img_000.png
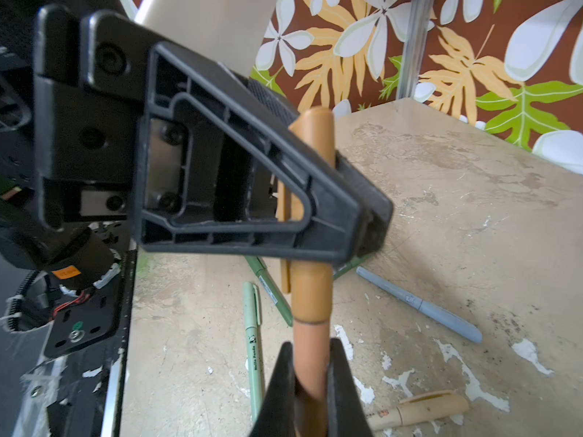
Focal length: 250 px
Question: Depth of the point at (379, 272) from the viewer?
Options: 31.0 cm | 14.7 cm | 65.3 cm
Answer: 31.0 cm

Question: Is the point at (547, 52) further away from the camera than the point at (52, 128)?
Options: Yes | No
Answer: Yes

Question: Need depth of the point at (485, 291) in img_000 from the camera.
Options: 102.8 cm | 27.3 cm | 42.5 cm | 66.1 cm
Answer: 27.3 cm

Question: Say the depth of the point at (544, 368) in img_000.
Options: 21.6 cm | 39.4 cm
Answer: 21.6 cm

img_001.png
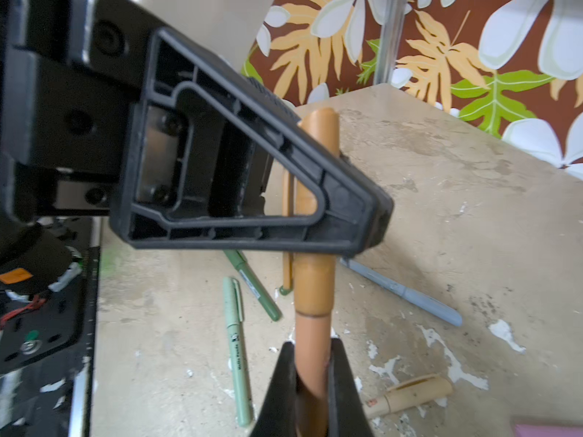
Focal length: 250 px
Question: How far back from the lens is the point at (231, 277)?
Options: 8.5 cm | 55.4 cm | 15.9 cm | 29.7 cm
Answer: 29.7 cm

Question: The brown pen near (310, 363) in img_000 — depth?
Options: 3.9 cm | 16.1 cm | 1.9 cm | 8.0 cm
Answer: 8.0 cm

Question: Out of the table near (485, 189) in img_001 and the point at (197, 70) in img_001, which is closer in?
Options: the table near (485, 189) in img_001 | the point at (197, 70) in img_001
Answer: the point at (197, 70) in img_001

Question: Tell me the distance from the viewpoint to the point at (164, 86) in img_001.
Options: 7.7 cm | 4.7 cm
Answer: 7.7 cm

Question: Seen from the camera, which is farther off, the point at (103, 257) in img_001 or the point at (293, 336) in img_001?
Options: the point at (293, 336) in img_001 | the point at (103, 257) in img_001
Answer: the point at (103, 257) in img_001

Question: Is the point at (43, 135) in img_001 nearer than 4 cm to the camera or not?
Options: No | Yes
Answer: No

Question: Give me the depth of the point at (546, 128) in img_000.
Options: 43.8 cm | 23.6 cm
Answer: 43.8 cm

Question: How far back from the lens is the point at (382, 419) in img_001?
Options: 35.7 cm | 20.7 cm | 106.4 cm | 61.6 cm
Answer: 20.7 cm

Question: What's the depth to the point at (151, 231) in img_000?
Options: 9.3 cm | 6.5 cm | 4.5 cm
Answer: 9.3 cm

